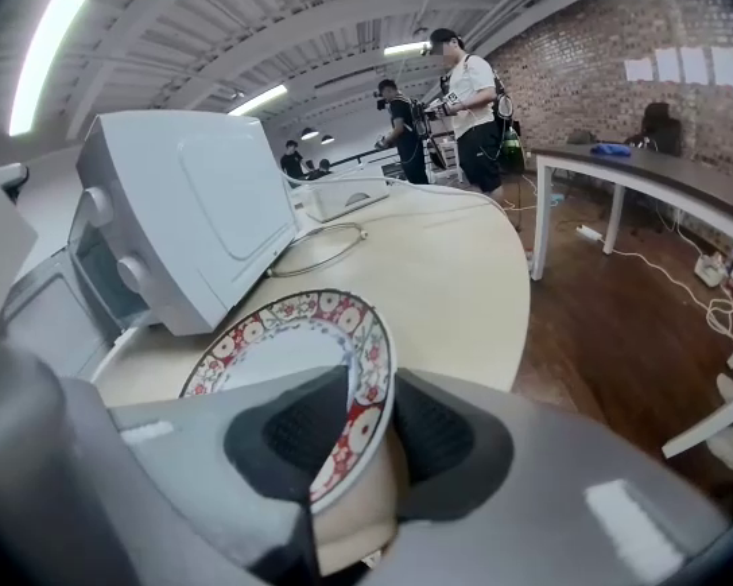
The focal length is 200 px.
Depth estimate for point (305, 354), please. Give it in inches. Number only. 5.5
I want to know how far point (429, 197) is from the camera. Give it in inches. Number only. 15.4
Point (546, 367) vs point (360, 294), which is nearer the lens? point (360, 294)
